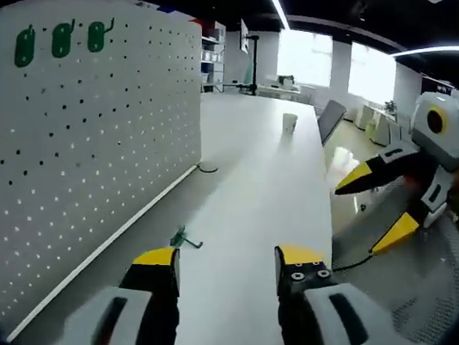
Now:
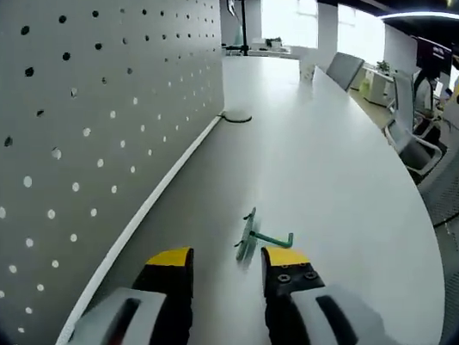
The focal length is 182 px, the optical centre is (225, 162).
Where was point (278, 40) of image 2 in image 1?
[291, 77]
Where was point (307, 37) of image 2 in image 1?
[320, 75]
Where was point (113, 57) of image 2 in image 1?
[126, 146]
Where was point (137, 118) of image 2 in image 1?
[136, 173]
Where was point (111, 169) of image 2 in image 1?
[122, 195]
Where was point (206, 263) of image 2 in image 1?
[157, 245]
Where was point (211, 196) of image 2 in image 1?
[170, 216]
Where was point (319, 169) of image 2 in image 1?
[242, 211]
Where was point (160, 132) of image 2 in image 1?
[149, 179]
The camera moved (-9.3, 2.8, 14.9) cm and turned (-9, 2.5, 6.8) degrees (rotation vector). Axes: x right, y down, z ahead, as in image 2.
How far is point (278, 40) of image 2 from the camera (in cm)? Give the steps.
Match in image 1: (291, 77)
Lens distortion: too large to triangulate
Depth by eye ≈ 317.5 cm
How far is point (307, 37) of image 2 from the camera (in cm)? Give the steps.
Match in image 1: (320, 75)
Lens distortion: too large to triangulate
Depth by eye ≈ 404.9 cm
